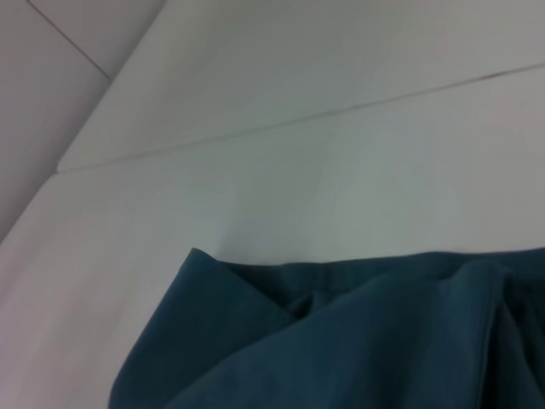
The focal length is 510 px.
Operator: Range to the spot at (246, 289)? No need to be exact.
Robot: Around 37 centimeters
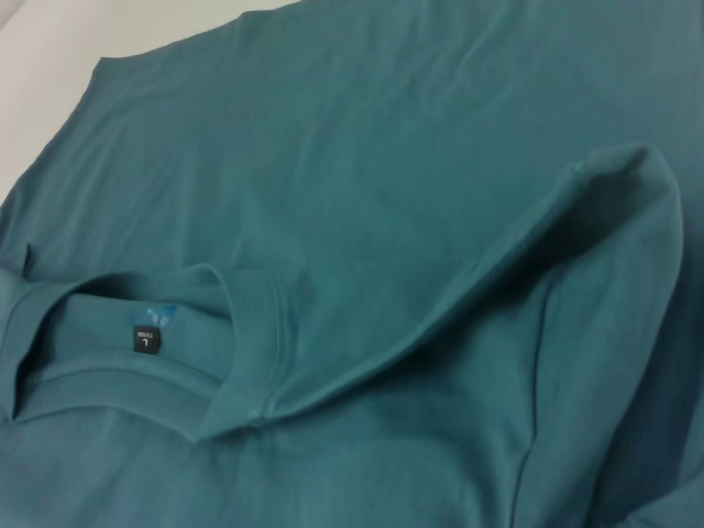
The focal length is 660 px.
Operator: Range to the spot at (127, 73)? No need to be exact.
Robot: Around 63 centimeters
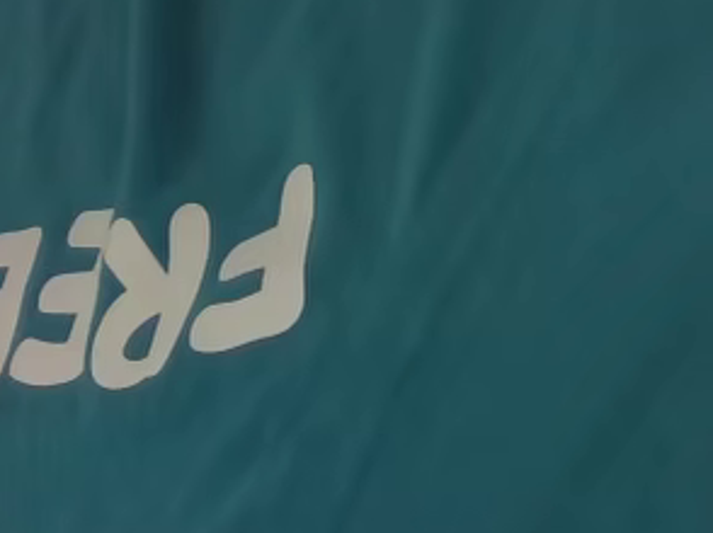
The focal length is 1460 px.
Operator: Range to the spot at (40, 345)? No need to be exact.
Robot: Around 41 centimeters
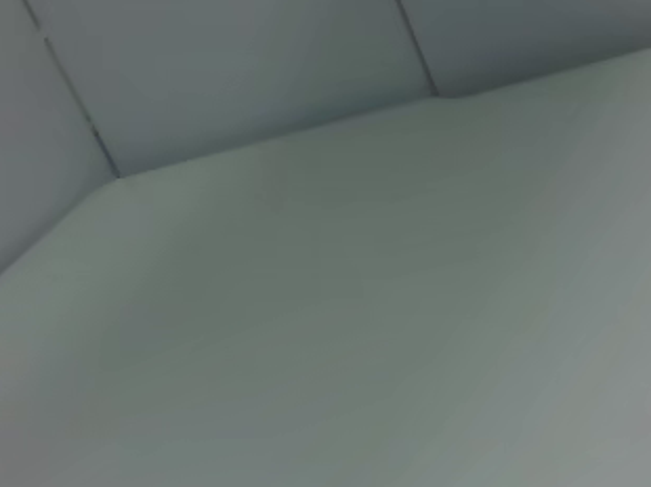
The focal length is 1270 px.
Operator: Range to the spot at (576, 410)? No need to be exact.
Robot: Around 59 centimeters
